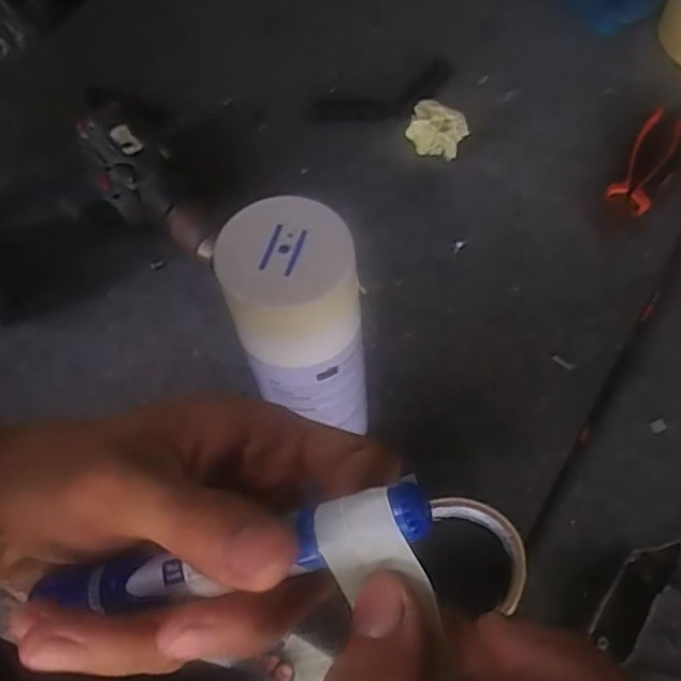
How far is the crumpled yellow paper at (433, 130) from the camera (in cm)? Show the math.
Edges: (412, 112), (468, 137)
Physical size ≈ 5.2 cm
Size in pixels = √((468 - 412)² + (137 - 112)²) = 61 px
Focal length ≈ 670 px
Distance from the camera = focal length · physical size / size in pixels = 670 · 5.2 / 61 = 57.1 cm
